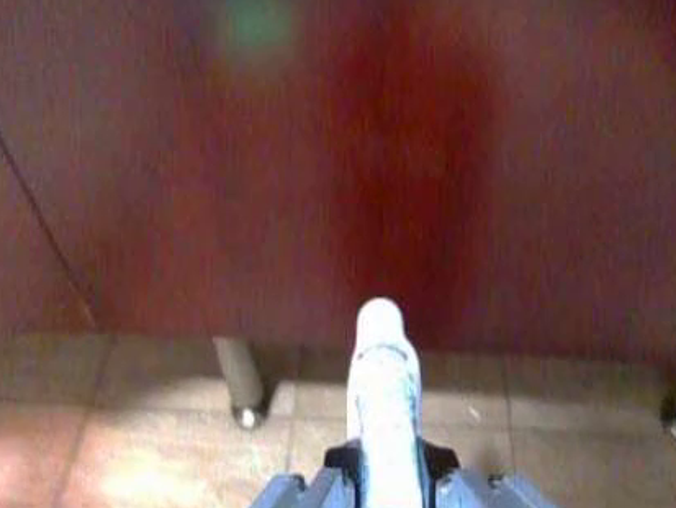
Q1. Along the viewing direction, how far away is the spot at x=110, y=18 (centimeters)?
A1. 36.4 cm

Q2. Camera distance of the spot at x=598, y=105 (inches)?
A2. 14.4 in

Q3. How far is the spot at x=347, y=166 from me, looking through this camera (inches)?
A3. 16.4 in

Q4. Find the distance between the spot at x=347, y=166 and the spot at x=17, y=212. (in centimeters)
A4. 29.3 cm

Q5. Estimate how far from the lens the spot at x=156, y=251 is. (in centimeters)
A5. 48.9 cm

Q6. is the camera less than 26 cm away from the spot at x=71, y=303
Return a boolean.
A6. False

